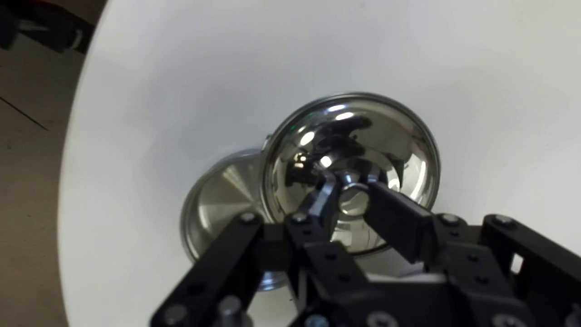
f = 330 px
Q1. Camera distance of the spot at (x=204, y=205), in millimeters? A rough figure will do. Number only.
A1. 244

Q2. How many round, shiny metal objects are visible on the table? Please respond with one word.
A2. Two

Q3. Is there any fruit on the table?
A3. No, there is no fruit on the table.

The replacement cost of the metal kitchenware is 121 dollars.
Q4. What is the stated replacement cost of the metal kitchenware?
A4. 121 dollars

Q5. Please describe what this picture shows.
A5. The picture shows a black robotic gripper positioned over two round, shiny silver metal objects on a white table with a curved edge.

